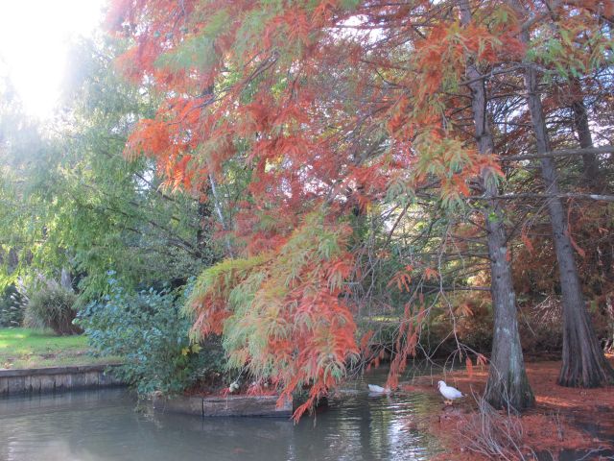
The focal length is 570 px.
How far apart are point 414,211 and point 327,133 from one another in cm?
173

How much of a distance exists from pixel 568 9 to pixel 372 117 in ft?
7.96

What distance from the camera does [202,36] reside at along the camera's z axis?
5484 millimetres

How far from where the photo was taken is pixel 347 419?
9.20 metres

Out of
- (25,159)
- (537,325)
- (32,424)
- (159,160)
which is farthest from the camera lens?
(537,325)

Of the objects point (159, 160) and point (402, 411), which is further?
point (402, 411)

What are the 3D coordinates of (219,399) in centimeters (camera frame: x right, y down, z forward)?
(-146, 280, 952)

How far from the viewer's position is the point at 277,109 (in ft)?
19.9

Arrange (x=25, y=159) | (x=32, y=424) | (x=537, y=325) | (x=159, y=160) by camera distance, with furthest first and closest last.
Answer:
(x=537, y=325)
(x=25, y=159)
(x=32, y=424)
(x=159, y=160)

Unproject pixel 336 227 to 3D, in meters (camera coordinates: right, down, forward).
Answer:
(0.24, -0.03, 4.74)

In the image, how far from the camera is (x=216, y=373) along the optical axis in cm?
996

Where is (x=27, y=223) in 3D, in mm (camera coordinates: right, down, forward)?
(-5420, -139, 11109)

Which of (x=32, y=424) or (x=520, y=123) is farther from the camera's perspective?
(x=520, y=123)

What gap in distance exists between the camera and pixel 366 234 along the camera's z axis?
6566 mm

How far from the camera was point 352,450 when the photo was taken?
291 inches

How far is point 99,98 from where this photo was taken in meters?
11.1

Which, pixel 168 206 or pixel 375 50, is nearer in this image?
pixel 375 50

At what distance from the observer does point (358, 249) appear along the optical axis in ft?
18.3

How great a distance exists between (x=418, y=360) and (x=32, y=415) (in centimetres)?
1096

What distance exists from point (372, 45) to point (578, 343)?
6623mm

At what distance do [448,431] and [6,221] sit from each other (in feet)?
29.2

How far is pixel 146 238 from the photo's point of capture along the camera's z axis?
11906 millimetres

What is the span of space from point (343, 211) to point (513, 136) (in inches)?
257
